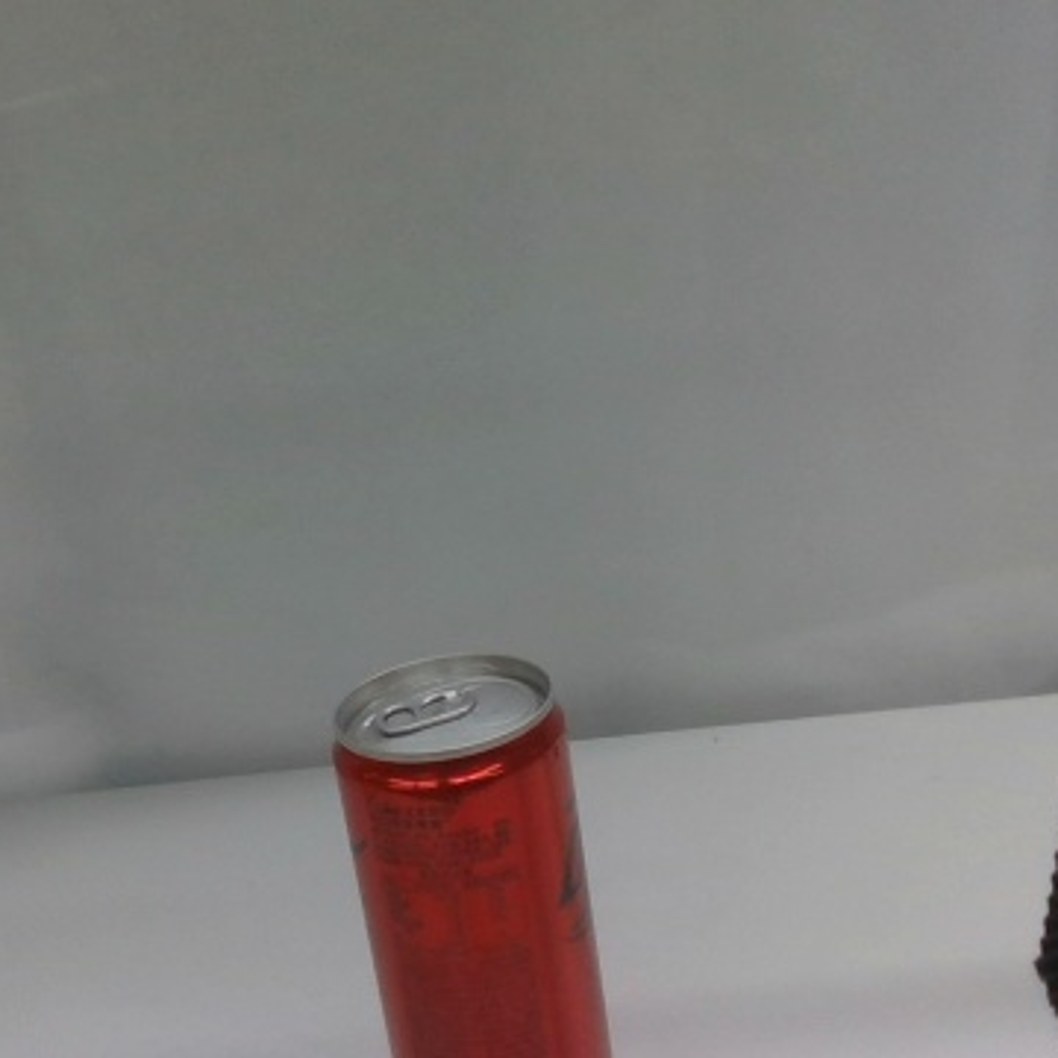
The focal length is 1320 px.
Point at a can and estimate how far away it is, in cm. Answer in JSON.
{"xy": [448, 724], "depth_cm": 30.2}
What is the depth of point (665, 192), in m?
0.540
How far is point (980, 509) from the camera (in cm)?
58.6
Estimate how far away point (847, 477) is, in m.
0.581
